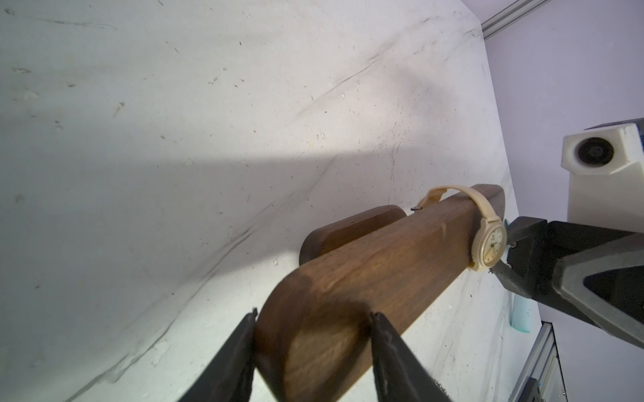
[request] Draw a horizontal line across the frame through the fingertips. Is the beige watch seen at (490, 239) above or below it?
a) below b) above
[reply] b)
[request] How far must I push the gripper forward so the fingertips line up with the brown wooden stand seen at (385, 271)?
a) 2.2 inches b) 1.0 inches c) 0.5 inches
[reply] c)
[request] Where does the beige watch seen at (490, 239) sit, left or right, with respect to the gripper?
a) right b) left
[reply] a)
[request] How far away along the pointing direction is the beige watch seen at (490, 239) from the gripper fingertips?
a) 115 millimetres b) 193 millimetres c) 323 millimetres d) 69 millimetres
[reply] d)
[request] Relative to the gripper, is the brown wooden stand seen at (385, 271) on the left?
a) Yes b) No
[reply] b)
